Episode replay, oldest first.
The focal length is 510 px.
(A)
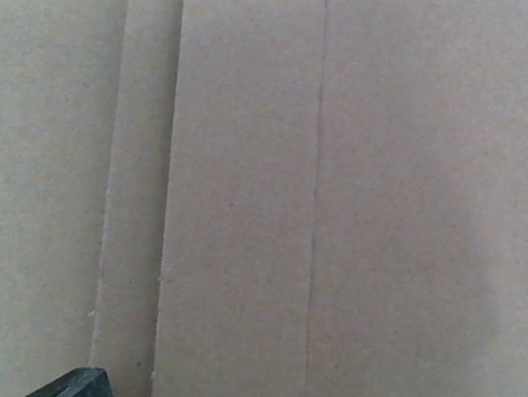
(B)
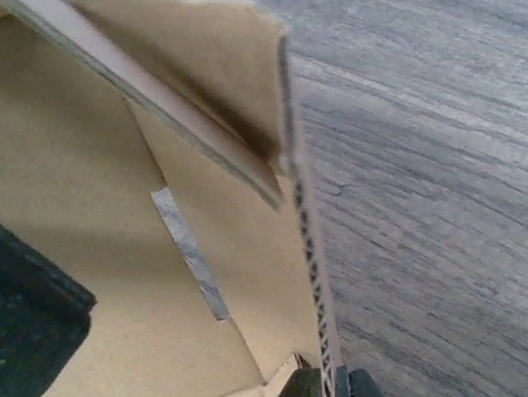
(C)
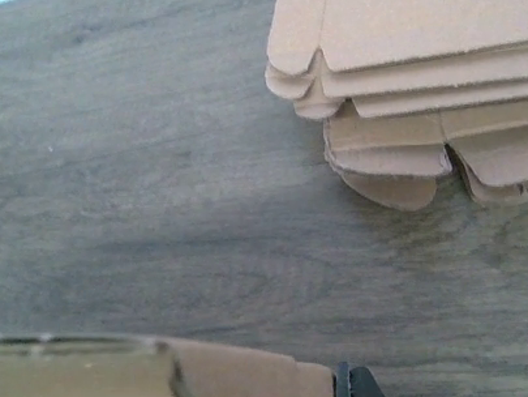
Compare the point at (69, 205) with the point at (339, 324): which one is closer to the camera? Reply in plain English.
The point at (339, 324), I think.
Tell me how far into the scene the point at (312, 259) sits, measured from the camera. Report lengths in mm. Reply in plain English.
Maybe 244 mm.
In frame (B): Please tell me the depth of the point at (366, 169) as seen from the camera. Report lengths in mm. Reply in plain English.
It's about 207 mm away.
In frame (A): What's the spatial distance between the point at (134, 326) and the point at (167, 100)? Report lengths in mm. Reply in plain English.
roughly 46 mm
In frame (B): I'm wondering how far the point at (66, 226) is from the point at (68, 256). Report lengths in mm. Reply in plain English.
The distance is about 9 mm.
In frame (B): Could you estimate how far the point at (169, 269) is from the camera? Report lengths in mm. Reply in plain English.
Somewhere near 141 mm.
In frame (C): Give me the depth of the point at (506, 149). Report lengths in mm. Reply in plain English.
211 mm or so.
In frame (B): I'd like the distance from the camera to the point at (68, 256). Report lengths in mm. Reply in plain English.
I'd say 134 mm.
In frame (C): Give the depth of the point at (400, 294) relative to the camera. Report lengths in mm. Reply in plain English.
The camera is 217 mm from the point at (400, 294).
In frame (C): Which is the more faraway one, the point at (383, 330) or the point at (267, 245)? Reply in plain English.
The point at (267, 245) is deeper.
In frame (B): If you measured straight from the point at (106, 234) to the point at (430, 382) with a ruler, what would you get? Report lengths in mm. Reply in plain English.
Estimated: 108 mm.
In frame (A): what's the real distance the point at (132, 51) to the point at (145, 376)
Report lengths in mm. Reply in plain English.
It comes to 66 mm.
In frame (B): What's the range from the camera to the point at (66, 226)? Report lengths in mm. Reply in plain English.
Approximately 129 mm.
